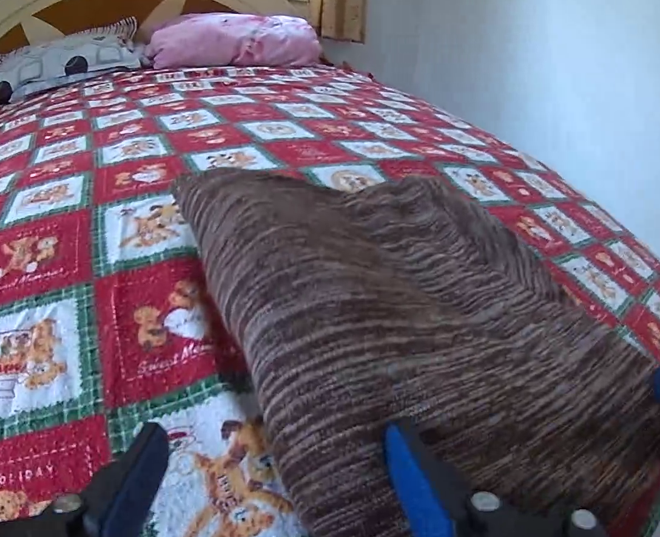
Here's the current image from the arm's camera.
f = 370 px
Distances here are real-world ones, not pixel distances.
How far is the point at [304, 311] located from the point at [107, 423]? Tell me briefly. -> Around 10.1cm, point to point.
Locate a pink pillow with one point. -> [237, 39]
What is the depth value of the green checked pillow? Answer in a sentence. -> The camera can't see the green checked pillow from here.
